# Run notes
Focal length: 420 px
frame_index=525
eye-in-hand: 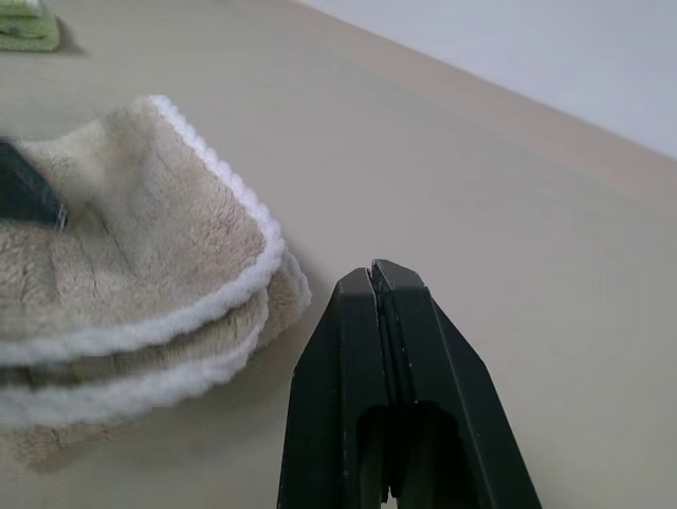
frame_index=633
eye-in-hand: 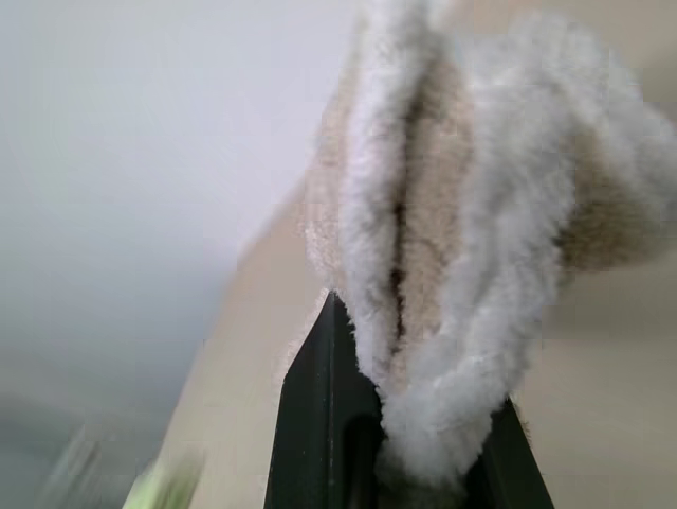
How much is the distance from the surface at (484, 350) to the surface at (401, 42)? The distance of the surface at (484, 350) from the surface at (401, 42) is about 4.4 cm.
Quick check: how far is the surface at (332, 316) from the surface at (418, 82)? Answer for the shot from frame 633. The straight-line distance between the surface at (332, 316) and the surface at (418, 82) is 3.6 cm.
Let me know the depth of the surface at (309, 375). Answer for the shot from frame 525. In camera coordinates, the surface at (309, 375) has a depth of 6.4 cm.
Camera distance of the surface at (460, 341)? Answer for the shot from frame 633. From the look of it, the surface at (460, 341) is 5.6 cm from the camera.
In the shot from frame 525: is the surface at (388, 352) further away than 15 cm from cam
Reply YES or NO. NO
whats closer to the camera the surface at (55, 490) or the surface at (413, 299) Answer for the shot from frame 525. The surface at (55, 490) and the surface at (413, 299) differ in depth, and the closer of them is the surface at (413, 299).
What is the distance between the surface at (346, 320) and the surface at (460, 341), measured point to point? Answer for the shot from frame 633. The vector from the surface at (346, 320) to the surface at (460, 341) has a length of 1.7 cm.
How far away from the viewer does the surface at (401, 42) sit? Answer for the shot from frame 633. Relative to the camera, the surface at (401, 42) sits at a depth of 5.9 cm.
